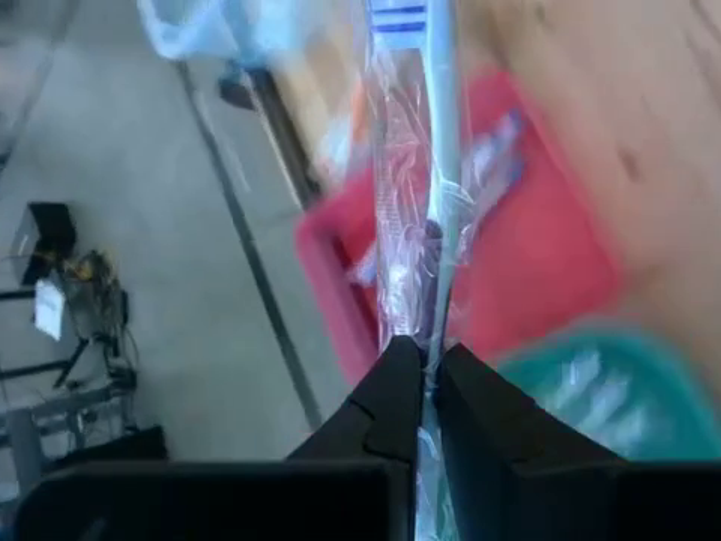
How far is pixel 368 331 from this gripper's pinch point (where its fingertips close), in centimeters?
37.9

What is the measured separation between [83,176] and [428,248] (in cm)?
329.2

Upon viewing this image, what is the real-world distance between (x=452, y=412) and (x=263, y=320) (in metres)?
1.930

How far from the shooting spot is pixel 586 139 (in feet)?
1.179

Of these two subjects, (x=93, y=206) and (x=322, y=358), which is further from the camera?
(x=93, y=206)

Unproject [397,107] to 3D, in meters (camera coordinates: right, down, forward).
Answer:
(0.008, -0.036, 0.107)

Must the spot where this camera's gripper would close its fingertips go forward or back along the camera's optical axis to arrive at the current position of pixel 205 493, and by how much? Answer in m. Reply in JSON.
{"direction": "back", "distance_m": 0.073}

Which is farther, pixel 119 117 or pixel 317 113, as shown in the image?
pixel 119 117

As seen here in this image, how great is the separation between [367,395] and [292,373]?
1.857 meters

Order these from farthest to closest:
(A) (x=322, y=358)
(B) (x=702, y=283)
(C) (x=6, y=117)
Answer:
(C) (x=6, y=117), (A) (x=322, y=358), (B) (x=702, y=283)

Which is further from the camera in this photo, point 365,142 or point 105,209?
point 105,209

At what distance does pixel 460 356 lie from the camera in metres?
0.095

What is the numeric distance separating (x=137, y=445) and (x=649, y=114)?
2655 mm

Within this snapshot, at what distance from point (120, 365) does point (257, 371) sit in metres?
1.208

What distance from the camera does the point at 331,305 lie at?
0.473 metres

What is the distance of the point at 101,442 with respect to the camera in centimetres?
256.0

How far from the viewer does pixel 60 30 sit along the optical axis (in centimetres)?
294.4

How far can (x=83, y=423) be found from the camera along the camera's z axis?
264.2 centimetres

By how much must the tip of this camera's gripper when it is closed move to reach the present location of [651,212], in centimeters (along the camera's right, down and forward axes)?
(19.1, -6.1, 22.6)

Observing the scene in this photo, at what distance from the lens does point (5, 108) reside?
11.687 ft

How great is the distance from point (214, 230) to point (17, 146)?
2.374 metres

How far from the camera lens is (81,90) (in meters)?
2.839

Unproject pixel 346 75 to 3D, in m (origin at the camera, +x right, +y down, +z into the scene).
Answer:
(-0.014, -0.201, 0.506)

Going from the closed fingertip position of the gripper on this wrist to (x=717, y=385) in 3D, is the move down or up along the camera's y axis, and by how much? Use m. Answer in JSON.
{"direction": "down", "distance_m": 0.057}

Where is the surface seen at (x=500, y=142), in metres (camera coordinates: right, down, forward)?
(0.113, -0.103, 0.387)

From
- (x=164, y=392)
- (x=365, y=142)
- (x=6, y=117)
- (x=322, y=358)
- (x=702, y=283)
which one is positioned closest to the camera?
(x=702, y=283)

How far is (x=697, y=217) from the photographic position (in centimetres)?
31.7
